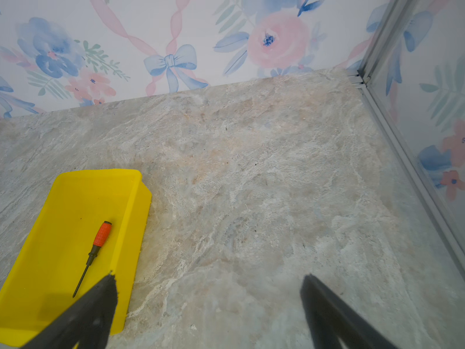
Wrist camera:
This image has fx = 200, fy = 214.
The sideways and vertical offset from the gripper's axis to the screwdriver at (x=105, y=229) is 19 centimeters to the left and 17 centimeters down.
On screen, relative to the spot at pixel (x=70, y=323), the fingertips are higher.
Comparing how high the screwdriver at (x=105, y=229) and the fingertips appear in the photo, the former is higher.
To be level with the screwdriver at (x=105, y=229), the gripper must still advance 22 centimeters.
